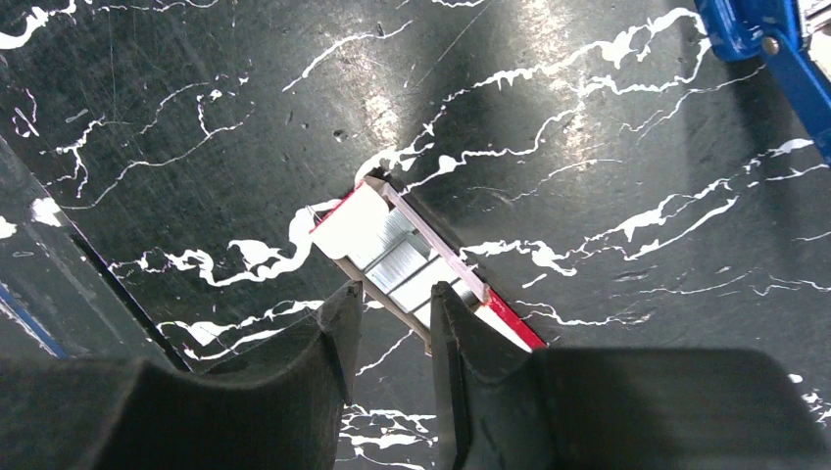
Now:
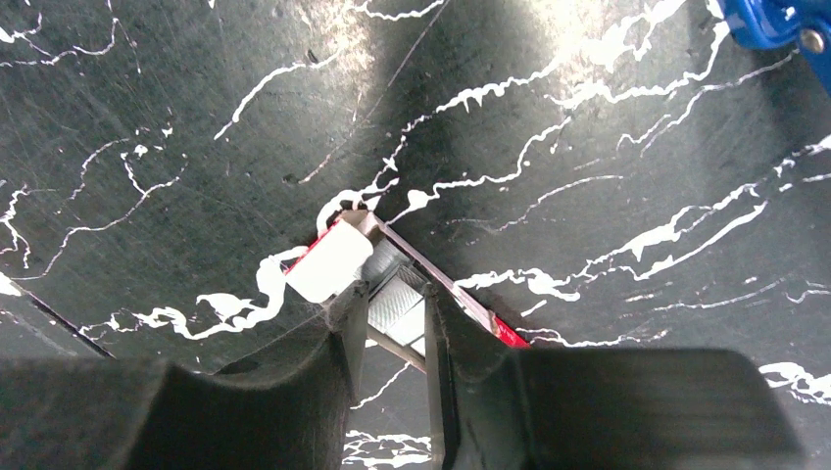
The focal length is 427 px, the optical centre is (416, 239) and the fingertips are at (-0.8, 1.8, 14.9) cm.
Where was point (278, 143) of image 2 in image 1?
[337, 100]
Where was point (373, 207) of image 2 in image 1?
[407, 167]
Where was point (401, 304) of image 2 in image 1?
[406, 267]
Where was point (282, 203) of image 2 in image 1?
[328, 156]
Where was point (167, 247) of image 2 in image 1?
[214, 188]
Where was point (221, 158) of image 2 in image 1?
[284, 108]
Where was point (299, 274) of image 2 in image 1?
[324, 232]
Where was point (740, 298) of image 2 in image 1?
[714, 287]
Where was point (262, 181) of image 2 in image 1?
[315, 134]
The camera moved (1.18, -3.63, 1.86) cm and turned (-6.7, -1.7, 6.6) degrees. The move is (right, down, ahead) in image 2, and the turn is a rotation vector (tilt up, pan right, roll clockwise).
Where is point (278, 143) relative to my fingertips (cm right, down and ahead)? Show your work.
Same point in image 1: (337, 100)
Lens distortion: small
Corrected for the turn = (337, 100) rotated by (6.7, 1.7, -6.6) degrees = (328, 53)
Disparity in y = 53 - 143 = -90 px
Pixels from centre = 53 - 239 = -186 px
Depth = (focal length * move down - pixels from centre * move ahead) / disparity = (427 * (-3.63) - (-186) * 1.86) / (-90) = (-1550.01 - (-345.96)) / (-90) = -1204.05 / (-90) = 13.4 cm
Right of the camera = (x - centre x) * depth / focal length = (278 - 416) * 13.4 / 427 = -4.3 cm
Down from the camera = (y - centre y) * depth / focal length = (143 - 239) * 13.4 / 427 = -3.0 cm
Offset = (right, down, depth) - fingertips = (-4.3, -3.0, 13.4) - (-0.8, 1.8, 14.9) = (-3.5, -4.8, -1.5) cm
Would closing now pinch that exact spot? no
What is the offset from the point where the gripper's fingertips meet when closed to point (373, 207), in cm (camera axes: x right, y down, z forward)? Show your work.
Same point in image 1: (407, 167)
Lens distortion: small
Corrected for the turn = (407, 167) rotated by (6.7, 1.7, -6.6) degrees = (408, 115)
Disparity in y = 115 - 207 = -92 px
Pixels from centre = 115 - 239 = -124 px
Depth = (focal length * move down - pixels from centre * move ahead) / disparity = (427 * (-3.63) - (-124) * 1.86) / (-92) = (-1550.01 - (-230.64)) / (-92) = -1319.37 / (-92) = 14.3 cm
Right of the camera = (x - centre x) * depth / focal length = (373 - 416) * 14.3 / 427 = -1.4 cm
Down from the camera = (y - centre y) * depth / focal length = (207 - 239) * 14.3 / 427 = -1.1 cm
Offset = (right, down, depth) - fingertips = (-1.4, -1.1, 14.3) - (-0.8, 1.8, 14.9) = (-0.6, -2.9, -0.6) cm
Would closing now pinch that exact spot? no
